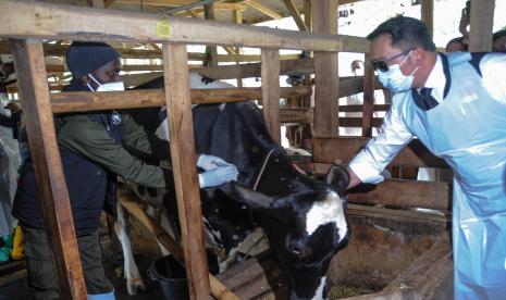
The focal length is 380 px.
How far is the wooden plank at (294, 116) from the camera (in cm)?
381.2
